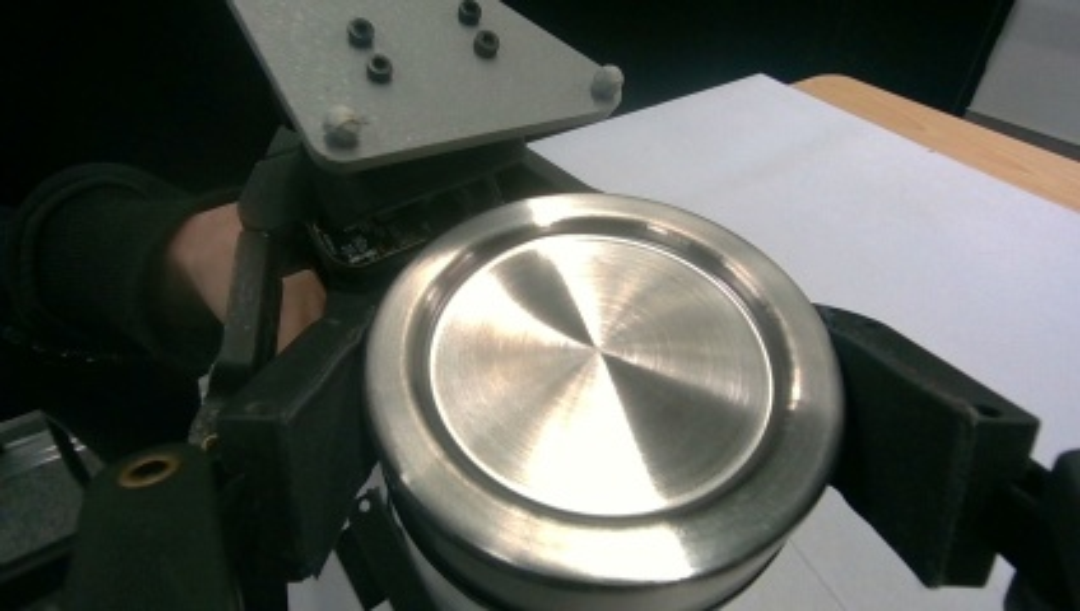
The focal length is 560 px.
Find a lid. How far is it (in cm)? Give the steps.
Location: (604, 378)
Endpoints: (370, 400), (839, 400)
Apparent size = 839 - 370 = 469 px
True size: about 6.2 cm
Distance from the camera = focal length * true size / apparent size = 560 * 6.2 / 469 = 7.4 cm
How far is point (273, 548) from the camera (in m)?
0.063
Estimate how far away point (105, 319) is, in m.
0.206
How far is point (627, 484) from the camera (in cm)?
6.8
